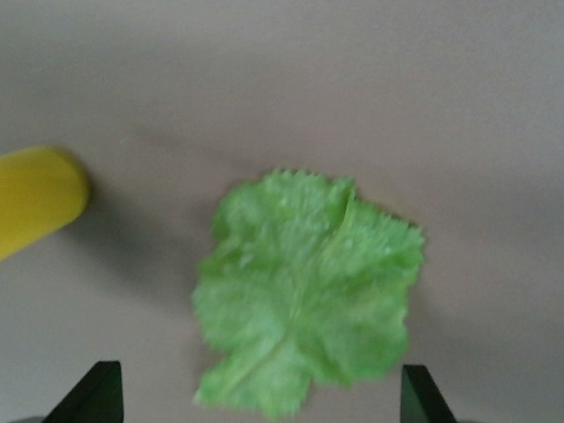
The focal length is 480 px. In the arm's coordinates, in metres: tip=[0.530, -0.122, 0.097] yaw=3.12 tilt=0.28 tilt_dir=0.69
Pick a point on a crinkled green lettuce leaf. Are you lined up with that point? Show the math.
Crinkled green lettuce leaf: pixel (309, 272)
Spot straight below the gripper: (311, 265)
Gap right in the picture ≈ -0.001 m
Gap up in the picture ≈ -0.004 m
Picture right, in the arm's axes = (cos(yaw), sin(yaw)) = (cos(3.12), sin(3.12)) = (-1.000, 0.022)
Picture up, in the arm's axes = (-sin(yaw), cos(yaw)) = (-0.022, -1.000)
Move = gap right * picture right + gap up * picture up = -0.001 * (-1.000, 0.022) + (-0.004) * (-0.022, -1.000) = (0.001, 0.004) m
Target = tip + move = (0.530, -0.122) + (0.001, 0.004) = (0.531, -0.118) m
Length of the move = sqrt(0.001^2 + 0.004^2) = 0.004 m
Lined up (within 0.02 m)? 0.004 < 0.02, so yes
